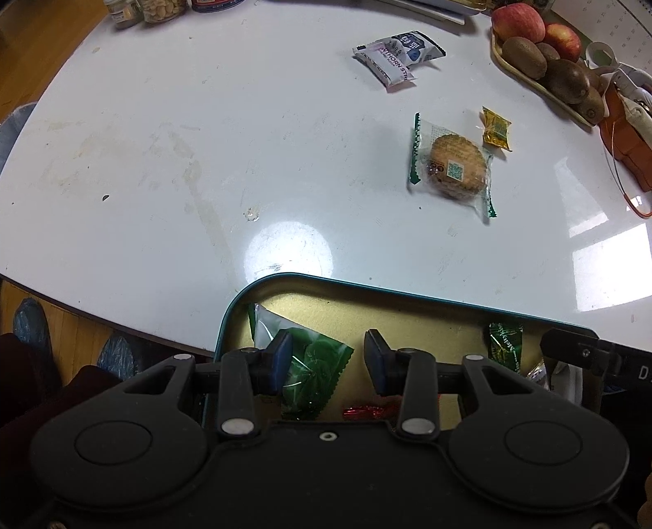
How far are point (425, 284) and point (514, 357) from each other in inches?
3.54

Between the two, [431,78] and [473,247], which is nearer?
[473,247]

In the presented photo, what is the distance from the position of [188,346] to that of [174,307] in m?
0.028

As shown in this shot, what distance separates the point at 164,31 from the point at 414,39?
294 millimetres

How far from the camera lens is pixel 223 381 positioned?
0.079 m

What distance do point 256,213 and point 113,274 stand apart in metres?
0.123

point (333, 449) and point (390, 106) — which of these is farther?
point (390, 106)

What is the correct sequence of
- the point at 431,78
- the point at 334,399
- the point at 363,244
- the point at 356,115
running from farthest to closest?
the point at 431,78
the point at 356,115
the point at 363,244
the point at 334,399

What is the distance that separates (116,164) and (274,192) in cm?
15.1

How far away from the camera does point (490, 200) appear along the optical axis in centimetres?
22.6

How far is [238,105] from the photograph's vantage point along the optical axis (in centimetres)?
23.3

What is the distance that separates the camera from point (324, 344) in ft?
0.505

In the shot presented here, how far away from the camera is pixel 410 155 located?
0.235 m

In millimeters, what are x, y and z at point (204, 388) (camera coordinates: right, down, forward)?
(-41, 42, 92)

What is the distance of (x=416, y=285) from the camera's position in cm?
21.2

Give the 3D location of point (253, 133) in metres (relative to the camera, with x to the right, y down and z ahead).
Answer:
(-0.059, -0.106, 0.227)

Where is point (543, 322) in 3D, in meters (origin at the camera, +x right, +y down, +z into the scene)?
(0.162, 0.043, 0.183)

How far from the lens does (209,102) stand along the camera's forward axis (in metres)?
0.232

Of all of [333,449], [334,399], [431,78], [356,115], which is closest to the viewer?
[333,449]

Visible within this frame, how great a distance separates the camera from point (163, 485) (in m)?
0.038

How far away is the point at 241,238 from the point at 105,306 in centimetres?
12.2

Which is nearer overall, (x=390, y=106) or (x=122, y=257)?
(x=122, y=257)

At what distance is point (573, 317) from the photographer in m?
0.219
